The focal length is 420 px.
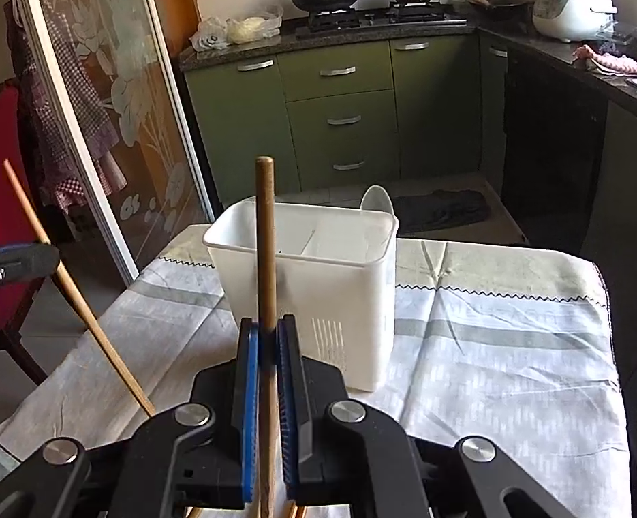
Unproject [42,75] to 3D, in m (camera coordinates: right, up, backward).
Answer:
(-0.596, 0.400, -0.711)

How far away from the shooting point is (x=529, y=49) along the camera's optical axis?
43.42 inches

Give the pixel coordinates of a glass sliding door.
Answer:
(72, 54)

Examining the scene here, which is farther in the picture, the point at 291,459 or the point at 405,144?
the point at 405,144

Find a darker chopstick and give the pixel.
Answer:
(266, 251)

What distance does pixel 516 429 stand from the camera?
313 millimetres

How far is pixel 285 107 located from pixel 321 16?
19.45 inches

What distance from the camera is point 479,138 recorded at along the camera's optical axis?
5.888 feet

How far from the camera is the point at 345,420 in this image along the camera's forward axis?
3.16 inches

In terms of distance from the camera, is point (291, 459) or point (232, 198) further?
point (232, 198)

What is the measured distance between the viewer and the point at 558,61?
37.62 inches

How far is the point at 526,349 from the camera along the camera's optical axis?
14.85 inches

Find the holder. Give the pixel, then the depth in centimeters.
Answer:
(331,300), 30.2 centimeters

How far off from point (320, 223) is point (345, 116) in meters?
1.51

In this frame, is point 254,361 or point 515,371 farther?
point 515,371

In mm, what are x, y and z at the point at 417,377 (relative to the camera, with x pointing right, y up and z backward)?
(94, -110, -374)

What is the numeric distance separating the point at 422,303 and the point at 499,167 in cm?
143.1

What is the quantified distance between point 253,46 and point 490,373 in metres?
1.62

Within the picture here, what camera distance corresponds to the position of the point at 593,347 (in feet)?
1.17

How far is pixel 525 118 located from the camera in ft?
4.20
